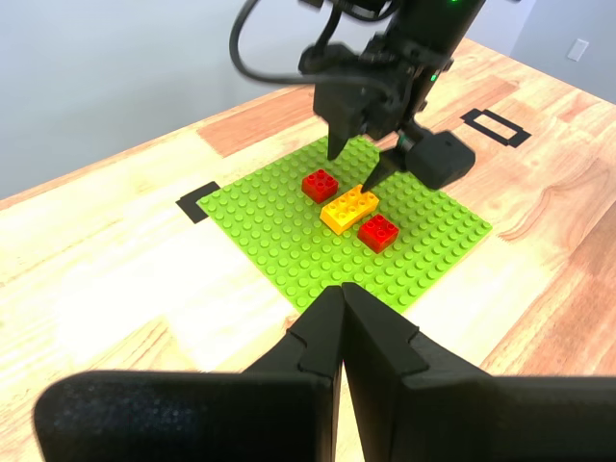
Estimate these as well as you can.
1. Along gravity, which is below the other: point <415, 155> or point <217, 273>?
point <217, 273>
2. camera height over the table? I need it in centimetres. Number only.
32.9
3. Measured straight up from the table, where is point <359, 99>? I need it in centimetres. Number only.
18.2
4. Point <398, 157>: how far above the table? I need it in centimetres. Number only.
12.2
